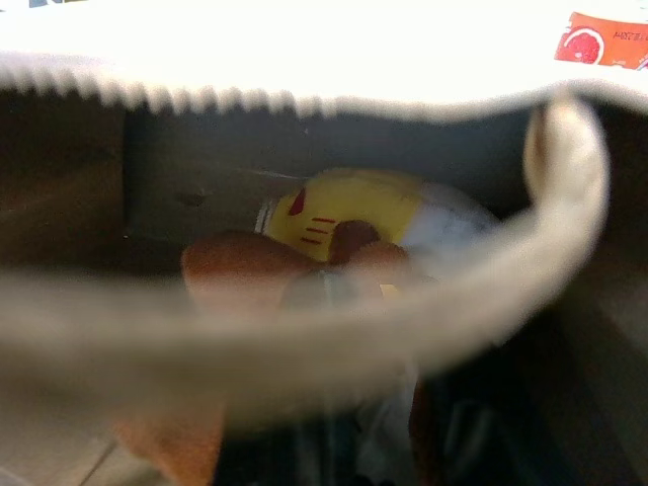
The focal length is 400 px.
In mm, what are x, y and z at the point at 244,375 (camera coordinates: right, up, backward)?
(-13, -23, -70)

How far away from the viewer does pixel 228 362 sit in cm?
7.3

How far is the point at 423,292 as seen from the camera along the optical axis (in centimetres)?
8.7

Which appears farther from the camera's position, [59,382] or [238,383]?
[59,382]

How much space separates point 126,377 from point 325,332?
48 millimetres

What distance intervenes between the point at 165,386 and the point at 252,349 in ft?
0.068

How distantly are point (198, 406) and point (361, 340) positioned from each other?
0.031 m

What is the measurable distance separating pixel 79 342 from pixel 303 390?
0.227 feet

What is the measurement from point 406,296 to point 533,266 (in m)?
0.049

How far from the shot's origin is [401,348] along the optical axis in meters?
0.074

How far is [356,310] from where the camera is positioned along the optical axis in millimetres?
79

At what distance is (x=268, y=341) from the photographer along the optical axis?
74 mm

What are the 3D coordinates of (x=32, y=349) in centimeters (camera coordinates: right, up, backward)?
(-7.8, -2.9, -10.8)

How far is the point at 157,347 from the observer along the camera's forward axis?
0.271 feet

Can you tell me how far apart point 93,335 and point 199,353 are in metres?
0.040

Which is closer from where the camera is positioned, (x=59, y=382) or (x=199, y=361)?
(x=199, y=361)

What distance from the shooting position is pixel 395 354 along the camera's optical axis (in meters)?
0.073

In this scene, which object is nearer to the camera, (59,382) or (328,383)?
(328,383)

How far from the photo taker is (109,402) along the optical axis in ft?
0.305

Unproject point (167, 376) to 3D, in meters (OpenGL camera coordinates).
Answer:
(-0.030, -0.026, -0.079)

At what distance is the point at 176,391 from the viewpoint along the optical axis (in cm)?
7.6
